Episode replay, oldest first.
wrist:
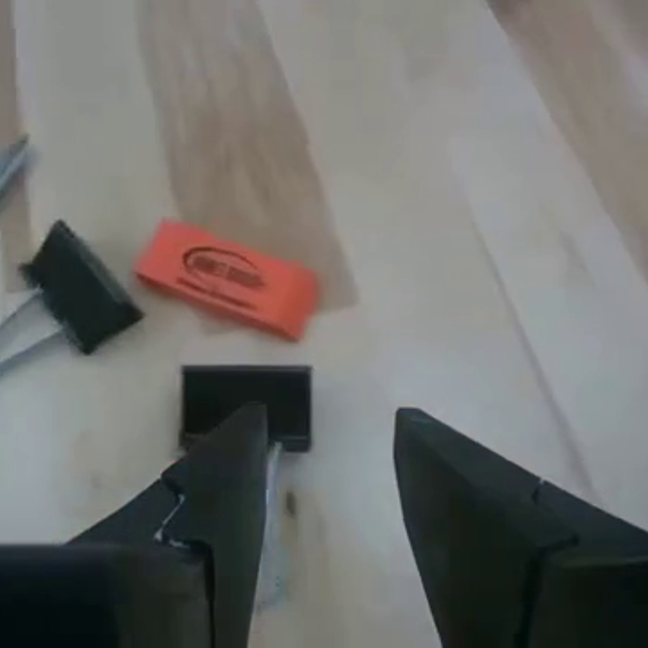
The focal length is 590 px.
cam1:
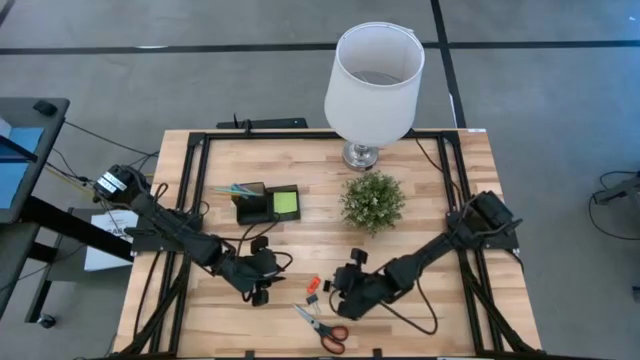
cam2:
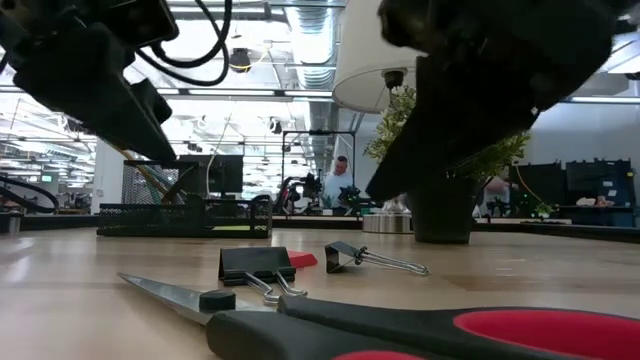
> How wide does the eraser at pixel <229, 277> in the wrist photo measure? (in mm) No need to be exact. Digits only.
21
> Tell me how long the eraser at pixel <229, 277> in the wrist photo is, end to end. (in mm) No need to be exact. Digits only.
51
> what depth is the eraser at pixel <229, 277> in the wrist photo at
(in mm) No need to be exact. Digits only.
163
